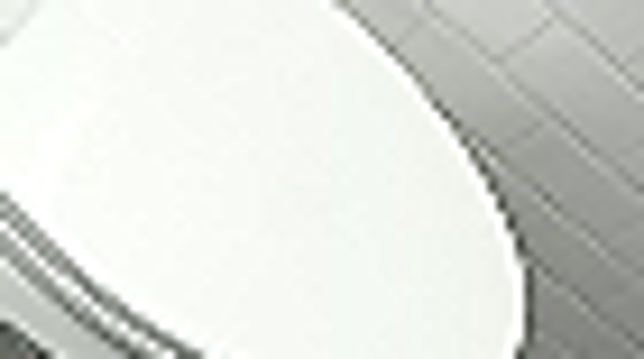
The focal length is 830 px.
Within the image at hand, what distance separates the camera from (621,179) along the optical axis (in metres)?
0.793

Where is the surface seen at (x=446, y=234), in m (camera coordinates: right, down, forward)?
(0.101, 0.045, 0.666)

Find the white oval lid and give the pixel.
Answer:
(234, 161)

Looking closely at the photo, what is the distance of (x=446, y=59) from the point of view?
775 millimetres

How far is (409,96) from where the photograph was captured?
72.3cm

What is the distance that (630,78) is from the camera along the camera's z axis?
2.361 ft

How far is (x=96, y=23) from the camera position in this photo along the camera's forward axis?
572mm

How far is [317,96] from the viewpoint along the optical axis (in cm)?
66.0

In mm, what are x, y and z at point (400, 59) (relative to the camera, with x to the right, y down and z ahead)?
(74, -111, 795)

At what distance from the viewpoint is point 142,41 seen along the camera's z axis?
58.6 centimetres

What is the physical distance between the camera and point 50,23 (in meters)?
0.553

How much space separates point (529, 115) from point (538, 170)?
68 mm
